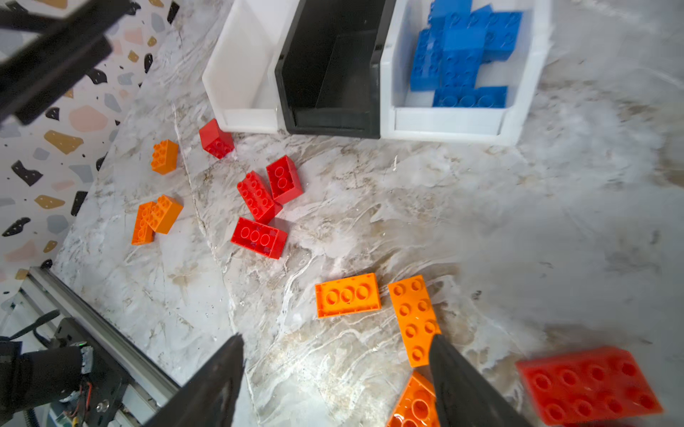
- camera proximity one of the loose red bricks vs the long orange brick: the long orange brick
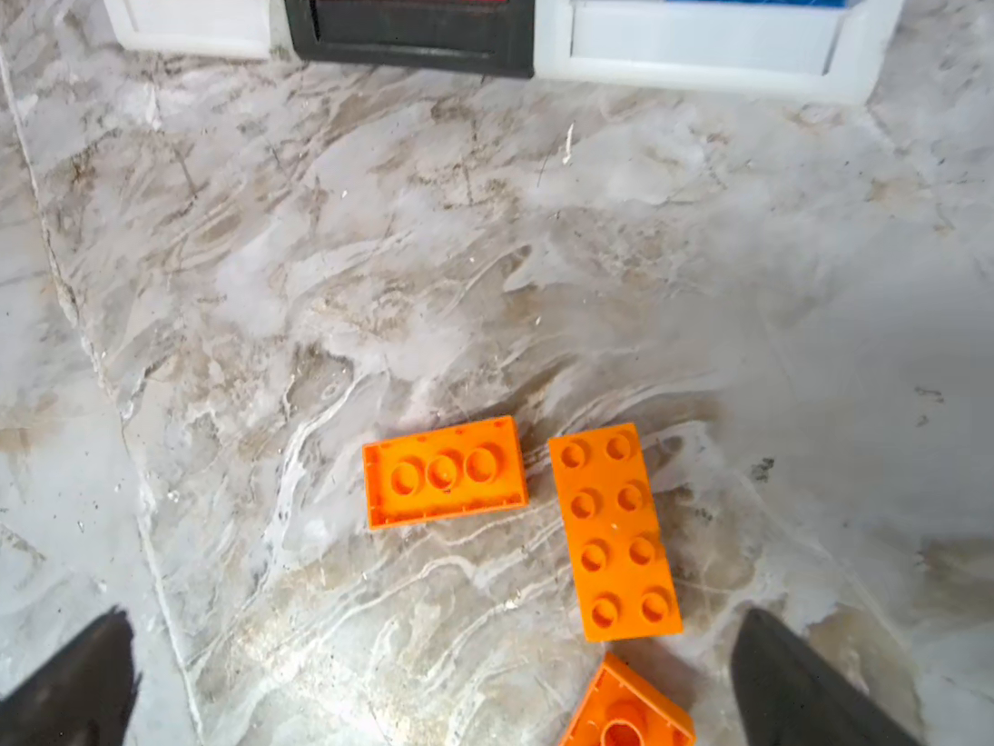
- camera proximity the long eight-stud brick at pixel (614, 532) vs the short brick at pixel (446, 472): the long eight-stud brick
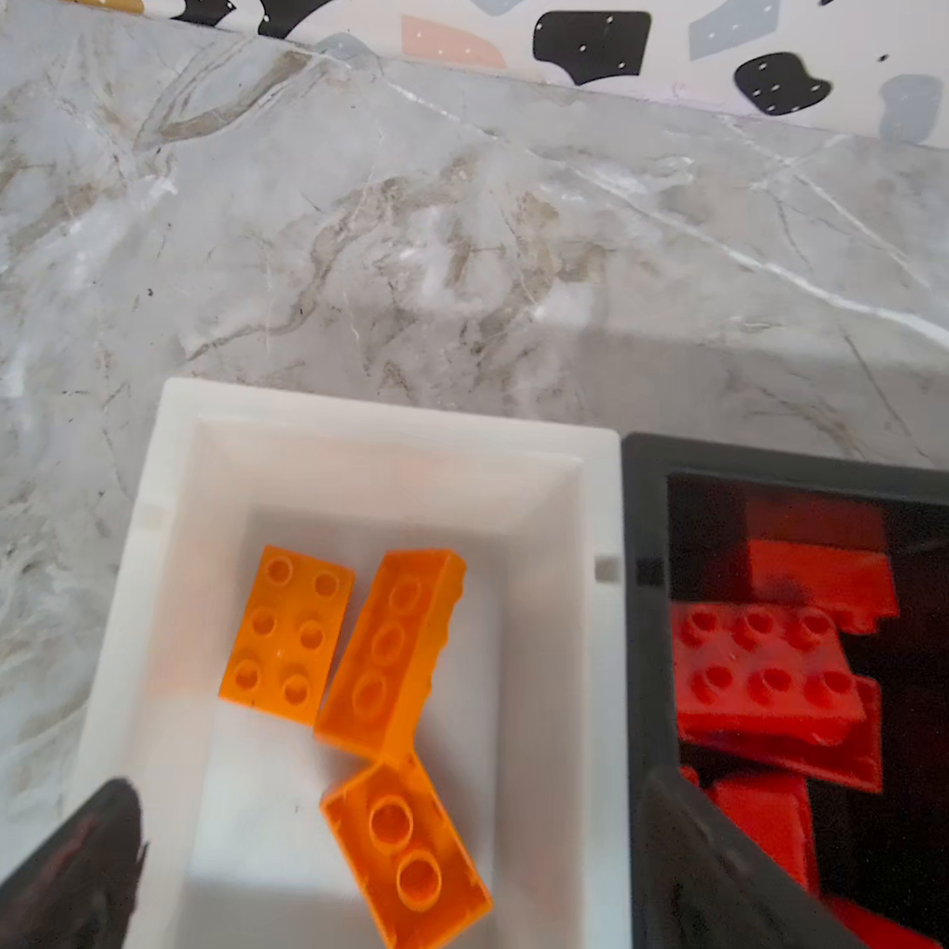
- camera proximity the white bin at pixel (140, 562) vs the flat brick at pixel (285, 627): the white bin
